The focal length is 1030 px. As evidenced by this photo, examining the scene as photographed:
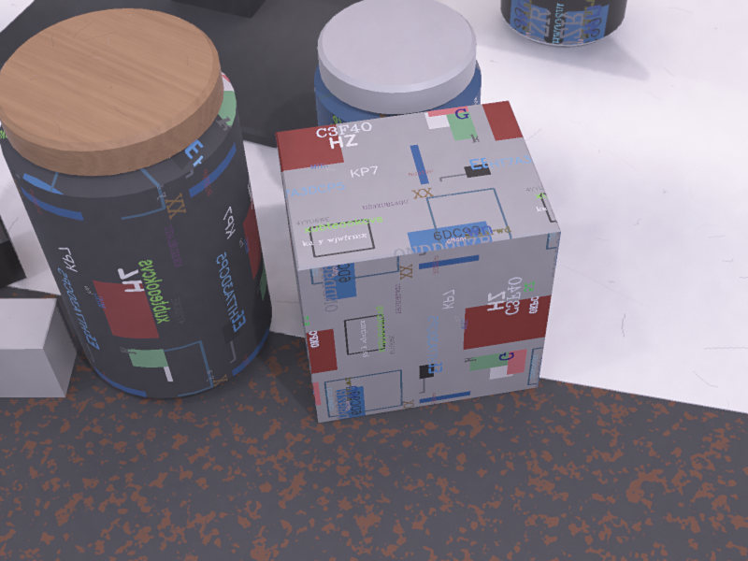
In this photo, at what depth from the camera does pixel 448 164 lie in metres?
0.39

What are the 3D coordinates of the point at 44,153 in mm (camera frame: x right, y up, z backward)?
(-110, 42, -343)

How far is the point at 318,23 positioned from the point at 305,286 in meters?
0.28

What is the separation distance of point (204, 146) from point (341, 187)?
56mm

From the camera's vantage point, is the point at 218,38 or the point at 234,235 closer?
the point at 234,235

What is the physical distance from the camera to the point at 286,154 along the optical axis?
0.40m

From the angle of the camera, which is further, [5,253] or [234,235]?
[5,253]

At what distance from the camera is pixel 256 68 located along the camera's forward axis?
0.58 m

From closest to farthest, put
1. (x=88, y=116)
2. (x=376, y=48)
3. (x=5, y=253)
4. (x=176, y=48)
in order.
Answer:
1. (x=88, y=116)
2. (x=176, y=48)
3. (x=376, y=48)
4. (x=5, y=253)

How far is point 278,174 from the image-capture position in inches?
21.15

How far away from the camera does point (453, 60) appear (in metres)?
0.42

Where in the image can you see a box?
[419, 257]

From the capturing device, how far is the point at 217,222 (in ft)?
1.25

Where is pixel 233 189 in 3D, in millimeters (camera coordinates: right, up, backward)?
(-53, 34, -384)

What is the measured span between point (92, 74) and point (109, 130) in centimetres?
3.2

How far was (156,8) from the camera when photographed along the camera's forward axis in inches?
24.46

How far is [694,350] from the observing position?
454 mm

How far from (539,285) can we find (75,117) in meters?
0.18
